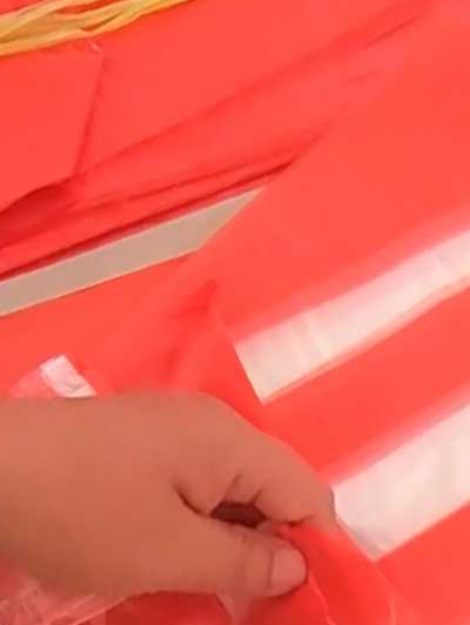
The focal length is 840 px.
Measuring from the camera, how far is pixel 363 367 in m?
0.390

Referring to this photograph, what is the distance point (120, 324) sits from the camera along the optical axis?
409 mm

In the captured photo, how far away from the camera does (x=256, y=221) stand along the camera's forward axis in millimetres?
427

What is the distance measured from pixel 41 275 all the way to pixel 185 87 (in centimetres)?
13.2

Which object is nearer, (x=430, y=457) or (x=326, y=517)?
(x=326, y=517)

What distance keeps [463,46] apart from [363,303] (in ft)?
0.596

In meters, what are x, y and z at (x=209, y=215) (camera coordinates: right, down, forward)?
(-0.014, -0.052, 0.445)

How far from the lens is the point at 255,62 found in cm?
47.0

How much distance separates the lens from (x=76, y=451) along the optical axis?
0.271m

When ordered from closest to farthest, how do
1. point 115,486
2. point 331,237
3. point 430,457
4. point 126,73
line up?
point 115,486 < point 430,457 < point 331,237 < point 126,73

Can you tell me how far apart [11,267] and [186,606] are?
0.600 ft

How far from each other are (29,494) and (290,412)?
14.8 centimetres

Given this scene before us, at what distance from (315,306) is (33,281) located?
0.471ft

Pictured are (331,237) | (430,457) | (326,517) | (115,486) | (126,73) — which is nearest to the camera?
(115,486)

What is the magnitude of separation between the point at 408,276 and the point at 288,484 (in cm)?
15.0

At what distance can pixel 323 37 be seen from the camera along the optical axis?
48.3 cm

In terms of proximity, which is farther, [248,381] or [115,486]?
[248,381]

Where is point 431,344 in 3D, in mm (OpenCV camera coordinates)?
(89, 14, 392)

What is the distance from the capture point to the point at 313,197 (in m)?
0.431

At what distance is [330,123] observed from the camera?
1.497 feet

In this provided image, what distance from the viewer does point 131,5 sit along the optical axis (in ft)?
1.569

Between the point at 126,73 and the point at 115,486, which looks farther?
the point at 126,73

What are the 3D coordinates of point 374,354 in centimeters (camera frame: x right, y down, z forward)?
(6.3, 1.8, 39.2)
